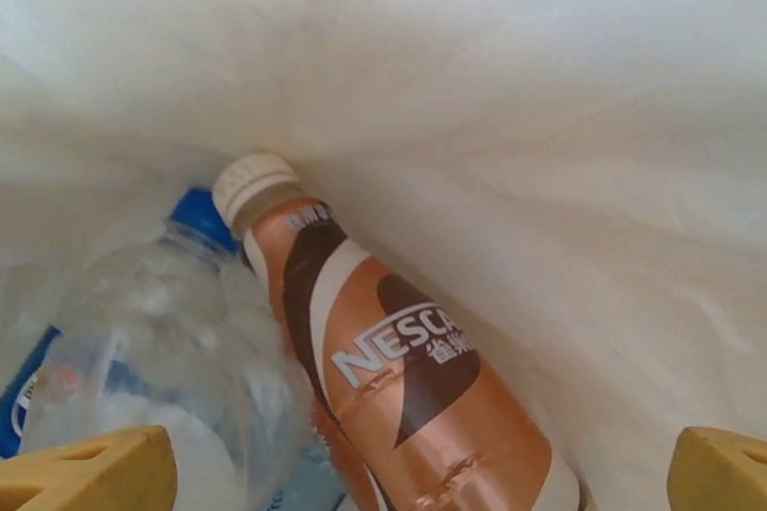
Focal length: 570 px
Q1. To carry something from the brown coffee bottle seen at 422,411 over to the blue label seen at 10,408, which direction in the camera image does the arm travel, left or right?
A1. left

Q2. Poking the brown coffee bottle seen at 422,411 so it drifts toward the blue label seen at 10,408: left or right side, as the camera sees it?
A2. right

